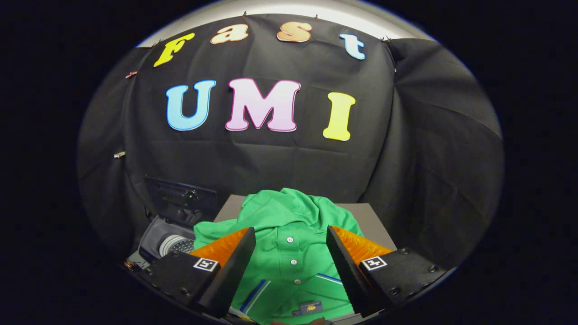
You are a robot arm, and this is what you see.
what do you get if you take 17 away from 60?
that's 43
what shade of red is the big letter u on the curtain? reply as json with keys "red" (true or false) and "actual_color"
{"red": false, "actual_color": "light blue"}
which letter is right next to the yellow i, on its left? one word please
m
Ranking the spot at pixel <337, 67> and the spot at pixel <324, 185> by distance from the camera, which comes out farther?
the spot at pixel <324, 185>
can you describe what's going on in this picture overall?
it's a round fisheye view of a gripper with two dark and orange fingers reaching toward some green clothing with buttons. behind it hangs a black cloth with colorful cut-out letters on it, and some dark equipment sits off to the left.
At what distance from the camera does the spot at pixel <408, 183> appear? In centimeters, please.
60.6cm
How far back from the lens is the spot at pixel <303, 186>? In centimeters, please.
87.4cm
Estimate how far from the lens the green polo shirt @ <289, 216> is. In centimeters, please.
22.8cm
